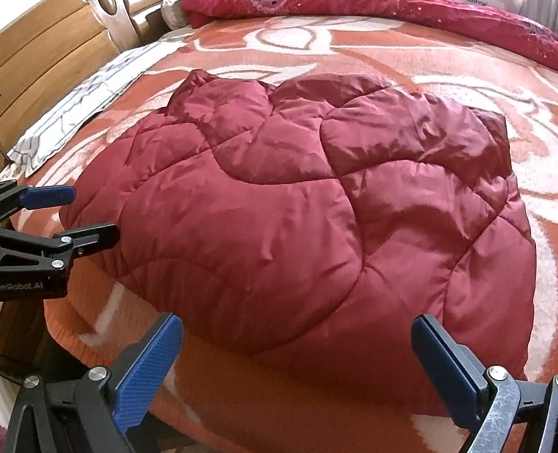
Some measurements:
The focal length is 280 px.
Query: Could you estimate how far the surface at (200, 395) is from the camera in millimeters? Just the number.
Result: 219
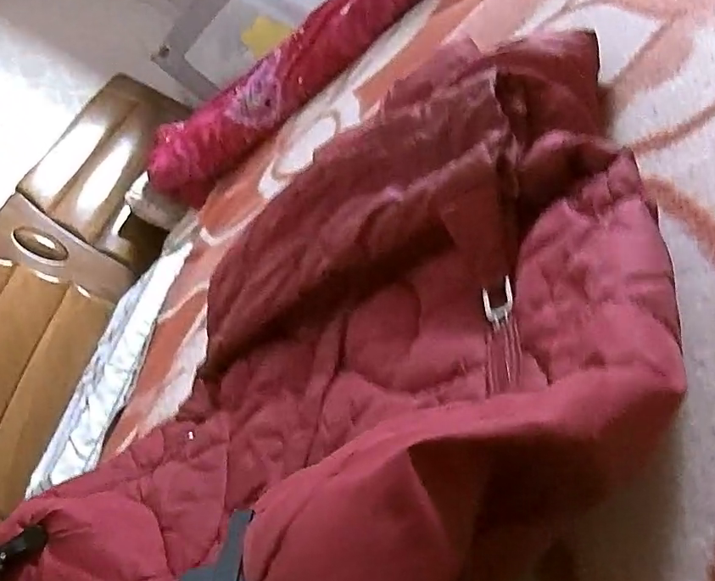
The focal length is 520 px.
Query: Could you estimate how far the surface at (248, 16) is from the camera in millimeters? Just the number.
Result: 1692
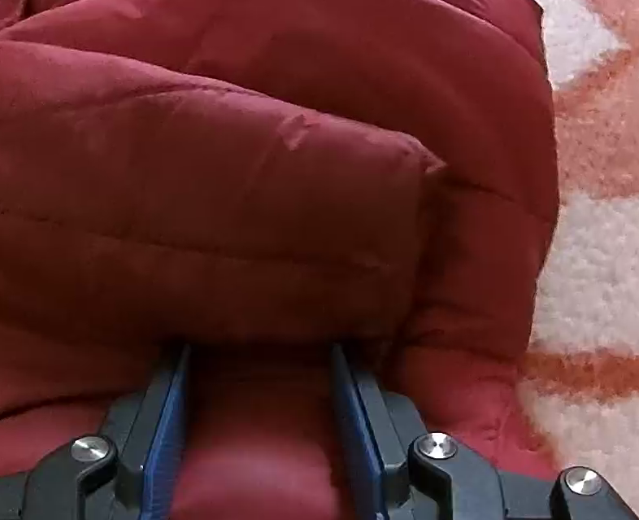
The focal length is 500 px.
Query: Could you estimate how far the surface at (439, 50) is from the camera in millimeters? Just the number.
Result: 113
